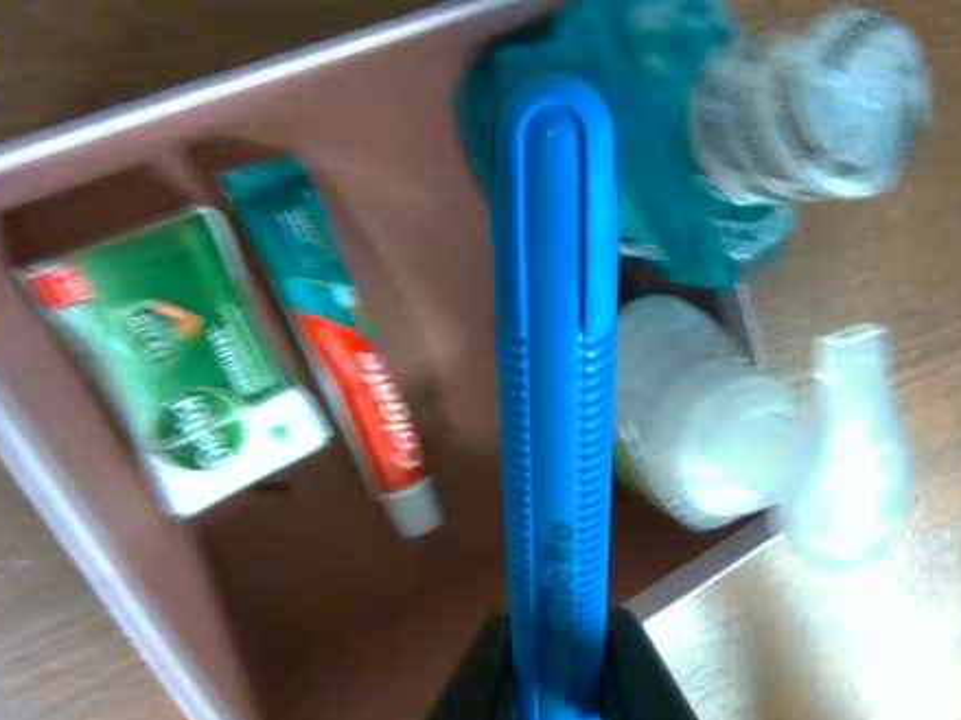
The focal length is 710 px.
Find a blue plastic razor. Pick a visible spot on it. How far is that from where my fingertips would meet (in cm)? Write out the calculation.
Where the fingertips would meet: pixel (558, 647), depth ≈ 9.5 cm
Blue plastic razor: pixel (557, 178), depth ≈ 5.6 cm
Ahead = object depth - fingertip depth = 5.6 - 9.5 = -3.9 cm
Right of the fingertips ≈ 0.0 cm
Down from the fingertips ≈ -5.1 cm
Total distance = √(ahead² + right² + down²) = √((-3.9)² + 0.0² + (-5.1)²) = 6.4 cm
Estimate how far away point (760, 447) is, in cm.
17.8
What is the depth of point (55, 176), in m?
0.219
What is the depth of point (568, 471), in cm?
6.7
